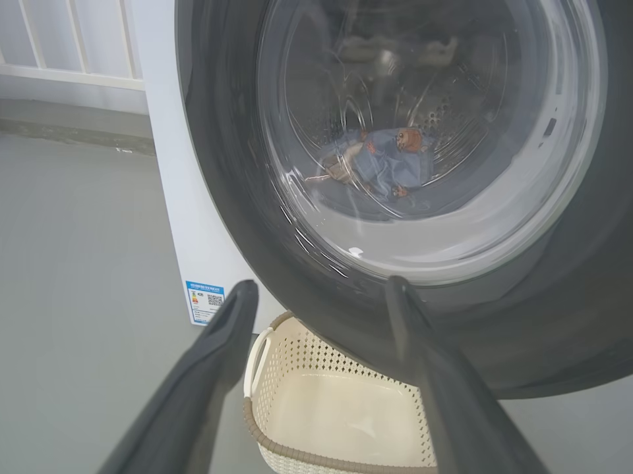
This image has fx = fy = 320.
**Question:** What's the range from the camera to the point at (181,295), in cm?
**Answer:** 67.3cm from the camera.

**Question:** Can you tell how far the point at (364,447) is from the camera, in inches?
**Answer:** Roughly 18.9in.

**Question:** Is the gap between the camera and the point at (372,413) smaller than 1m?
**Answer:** yes

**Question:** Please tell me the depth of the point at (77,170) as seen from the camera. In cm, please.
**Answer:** Roughly 95.6cm from the viewpoint.

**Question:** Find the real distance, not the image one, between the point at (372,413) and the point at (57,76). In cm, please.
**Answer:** It comes to 132.7cm.

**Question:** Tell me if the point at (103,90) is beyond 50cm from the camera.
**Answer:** yes

